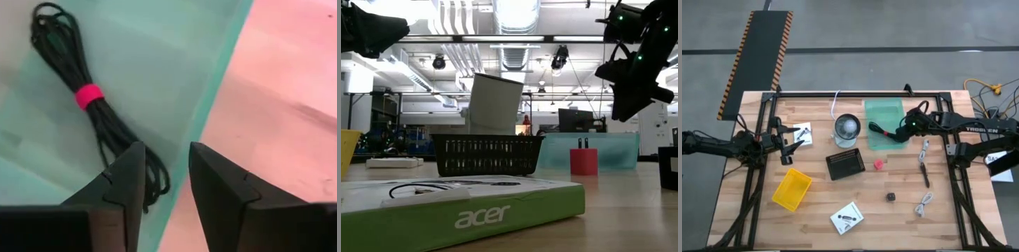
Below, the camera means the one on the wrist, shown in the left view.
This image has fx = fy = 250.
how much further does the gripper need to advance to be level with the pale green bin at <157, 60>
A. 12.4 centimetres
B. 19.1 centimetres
A. 12.4 centimetres
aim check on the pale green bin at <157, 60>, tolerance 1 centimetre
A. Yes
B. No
B. No
